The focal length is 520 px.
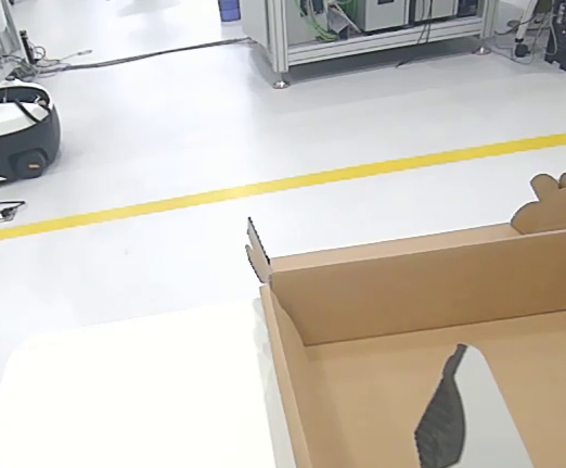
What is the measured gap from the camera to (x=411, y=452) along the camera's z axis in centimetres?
33.7

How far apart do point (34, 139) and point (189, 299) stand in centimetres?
132.2

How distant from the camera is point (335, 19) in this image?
321.8 centimetres

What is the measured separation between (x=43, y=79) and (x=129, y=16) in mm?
1452

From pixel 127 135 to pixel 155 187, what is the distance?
64.5 cm

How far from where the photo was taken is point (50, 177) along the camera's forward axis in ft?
7.863

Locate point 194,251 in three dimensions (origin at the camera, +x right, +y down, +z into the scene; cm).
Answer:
(-30.3, 5.7, 180.1)

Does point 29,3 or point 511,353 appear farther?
point 29,3

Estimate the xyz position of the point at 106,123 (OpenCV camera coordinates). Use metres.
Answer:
(-0.971, -0.622, 2.884)

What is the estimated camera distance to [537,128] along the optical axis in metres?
2.377

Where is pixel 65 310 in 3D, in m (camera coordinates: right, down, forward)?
(-0.694, 0.234, 1.577)

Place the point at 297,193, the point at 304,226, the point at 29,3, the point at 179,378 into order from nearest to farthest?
the point at 179,378
the point at 304,226
the point at 297,193
the point at 29,3

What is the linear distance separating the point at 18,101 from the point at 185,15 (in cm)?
246.8

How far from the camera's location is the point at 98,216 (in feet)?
6.742

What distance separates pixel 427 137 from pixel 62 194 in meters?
1.588

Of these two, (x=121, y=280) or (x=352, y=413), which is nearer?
(x=352, y=413)

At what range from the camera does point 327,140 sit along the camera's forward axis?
2.450 metres

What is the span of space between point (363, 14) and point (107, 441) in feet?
10.264

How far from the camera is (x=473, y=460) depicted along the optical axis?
91mm

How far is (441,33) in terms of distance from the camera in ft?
10.549

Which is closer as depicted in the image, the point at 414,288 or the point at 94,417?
the point at 94,417

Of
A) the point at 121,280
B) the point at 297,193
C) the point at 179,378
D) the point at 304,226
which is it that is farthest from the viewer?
the point at 297,193

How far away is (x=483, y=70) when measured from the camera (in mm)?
2990
